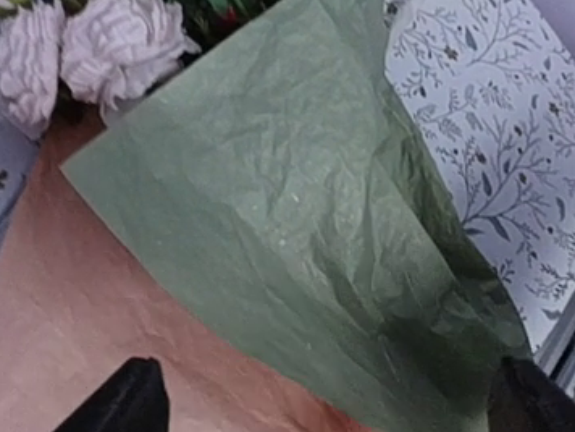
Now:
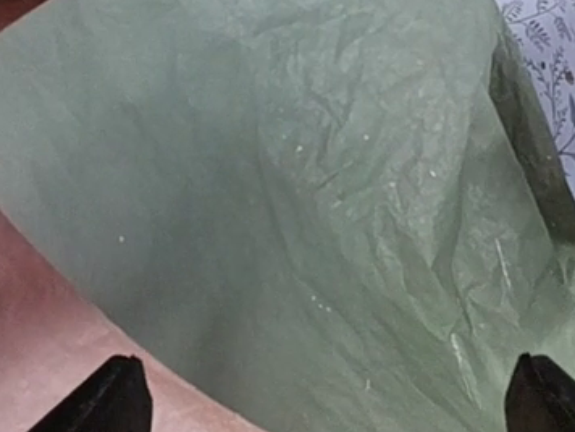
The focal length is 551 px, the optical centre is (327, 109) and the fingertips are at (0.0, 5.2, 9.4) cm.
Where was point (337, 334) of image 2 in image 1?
[286, 316]
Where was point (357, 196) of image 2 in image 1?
[296, 237]
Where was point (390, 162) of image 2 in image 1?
[314, 215]
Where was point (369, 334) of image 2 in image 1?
[308, 320]
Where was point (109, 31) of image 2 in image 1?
[144, 142]
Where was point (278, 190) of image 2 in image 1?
[244, 232]
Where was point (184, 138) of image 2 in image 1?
[188, 199]
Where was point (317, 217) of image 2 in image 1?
[270, 250]
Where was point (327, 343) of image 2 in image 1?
[278, 319]
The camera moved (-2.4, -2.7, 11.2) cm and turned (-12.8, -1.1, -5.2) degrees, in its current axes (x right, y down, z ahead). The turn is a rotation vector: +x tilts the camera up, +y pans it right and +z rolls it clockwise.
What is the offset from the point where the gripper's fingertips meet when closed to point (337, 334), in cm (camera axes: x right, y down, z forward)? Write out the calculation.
Match in image 1: (286, 316)
Lens distortion: large, but it mostly cancels out here
Corrected for the turn = (286, 316) rotated by (12.8, 1.1, 5.2) degrees = (286, 181)
Disparity in y = 181 − 334 = -153 px
Pixels from centre = 181 − 109 = 72 px
Depth = (focal length × move down − pixels from centre × move ahead) ÷ disparity = (551 × (-2.7) − 72 × 11.2) ÷ (-153) = (-1487.7 − 806.4) ÷ (-153) = -2294.1 ÷ (-153) = 15.0 cm
Right of the camera ≈ 0.3 cm
Down from the camera ≈ 6.5 cm
From the fingertips = (right, down, depth) − fingertips = (0.3, 6.5, 15.0) − (0.0, 5.2, 9.4) = (0.3, 1.3, 5.6) cm
Would the fingertips close on that exact spot? no
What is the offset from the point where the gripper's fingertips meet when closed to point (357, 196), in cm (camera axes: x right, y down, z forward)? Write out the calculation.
Match in image 1: (296, 237)
Lens distortion: small
Corrected for the turn = (296, 237) rotated by (12.8, 1.1, 5.2) degrees = (302, 109)
Disparity in y = 109 − 196 = -87 px
Pixels from centre = 109 − 109 = 0 px
Depth = (focal length × move down − pixels from centre × move ahead) ÷ disparity = (551 × (-2.7) − 0 × 11.2) ÷ (-87) = (-1487.7 − 0) ÷ (-87) = -1487.7 ÷ (-87) = 17.1 cm
Right of the camera = (x − centre x) × depth ÷ focal length = (357 − 327) × 17.1 ÷ 551 = 0.9 cm
Down from the camera = (y − centre y) × depth ÷ focal length = (196 − 109) × 17.1 ÷ 551 = 2.7 cm
From the fingertips = (right, down, depth) − fingertips = (0.9, 2.7, 17.1) − (0.0, 5.2, 9.4) = (0.9, -2.5, 7.7) cm
Would the fingertips close on that exact spot? no
